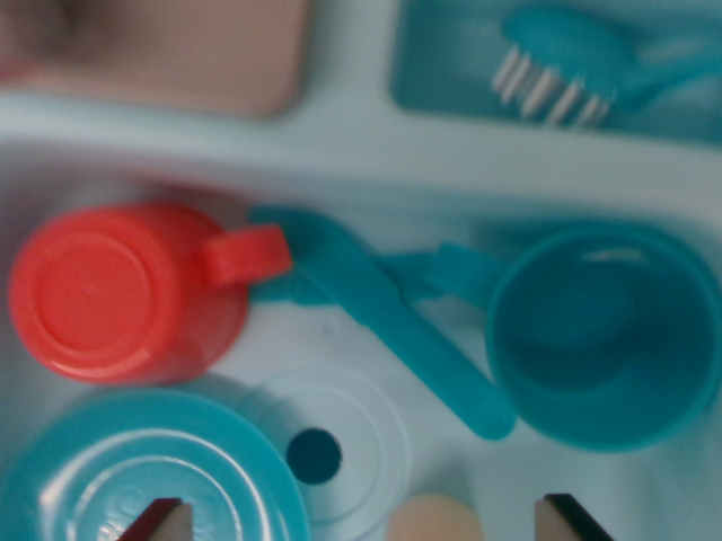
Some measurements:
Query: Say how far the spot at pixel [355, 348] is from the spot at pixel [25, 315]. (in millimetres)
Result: 94
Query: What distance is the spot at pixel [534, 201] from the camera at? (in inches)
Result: 6.4
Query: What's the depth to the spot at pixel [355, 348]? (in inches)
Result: 8.6
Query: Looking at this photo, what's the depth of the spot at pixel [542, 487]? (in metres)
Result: 0.217
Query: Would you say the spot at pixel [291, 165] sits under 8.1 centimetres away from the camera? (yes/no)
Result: no
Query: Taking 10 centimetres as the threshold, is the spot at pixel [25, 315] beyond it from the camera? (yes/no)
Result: yes
